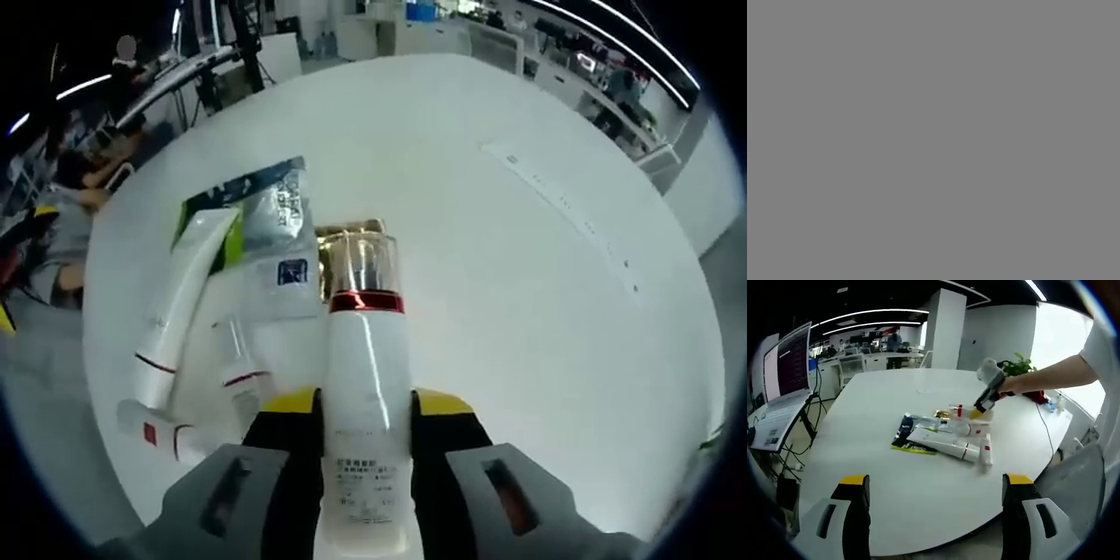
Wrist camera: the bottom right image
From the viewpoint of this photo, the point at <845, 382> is 149.5 cm away.
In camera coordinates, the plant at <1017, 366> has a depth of 80.4 cm.
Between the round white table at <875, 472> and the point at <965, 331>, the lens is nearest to the round white table at <875, 472>.
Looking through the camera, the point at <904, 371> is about 99.3 cm away.
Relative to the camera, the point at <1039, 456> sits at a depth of 30.8 cm.
